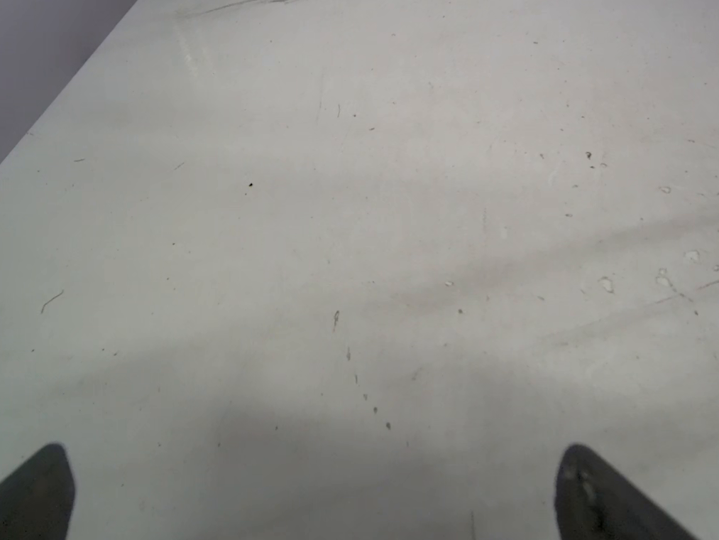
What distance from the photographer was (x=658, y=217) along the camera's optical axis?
0.635 ft

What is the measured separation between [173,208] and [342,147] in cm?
8.5

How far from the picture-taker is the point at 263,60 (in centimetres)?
27.4

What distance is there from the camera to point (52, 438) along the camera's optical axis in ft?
0.540

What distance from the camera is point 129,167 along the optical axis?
23.4 centimetres

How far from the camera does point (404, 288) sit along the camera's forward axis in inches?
7.29

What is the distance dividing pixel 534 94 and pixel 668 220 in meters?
0.084

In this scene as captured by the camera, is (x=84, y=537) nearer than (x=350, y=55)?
Yes

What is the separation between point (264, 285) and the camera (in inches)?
7.51

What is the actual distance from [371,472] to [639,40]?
0.244 m

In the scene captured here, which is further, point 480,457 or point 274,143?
point 274,143

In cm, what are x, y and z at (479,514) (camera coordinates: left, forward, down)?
(-3.2, 14.7, 6.2)

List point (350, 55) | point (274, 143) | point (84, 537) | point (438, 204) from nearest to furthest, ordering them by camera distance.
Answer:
point (84, 537) < point (438, 204) < point (274, 143) < point (350, 55)

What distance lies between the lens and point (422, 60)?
0.853 ft

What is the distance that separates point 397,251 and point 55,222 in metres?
0.163

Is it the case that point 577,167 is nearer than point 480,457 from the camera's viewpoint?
No

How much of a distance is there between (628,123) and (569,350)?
114 millimetres

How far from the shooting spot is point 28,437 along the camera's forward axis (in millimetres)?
165

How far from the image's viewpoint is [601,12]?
10.61 inches

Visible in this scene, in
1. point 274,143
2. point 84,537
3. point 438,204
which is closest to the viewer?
point 84,537

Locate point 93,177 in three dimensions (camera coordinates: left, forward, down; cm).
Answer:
(13.8, 23.2, -4.4)

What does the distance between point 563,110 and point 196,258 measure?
0.596 feet

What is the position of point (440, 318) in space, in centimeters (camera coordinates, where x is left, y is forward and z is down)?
(-2.8, 17.8, 1.5)
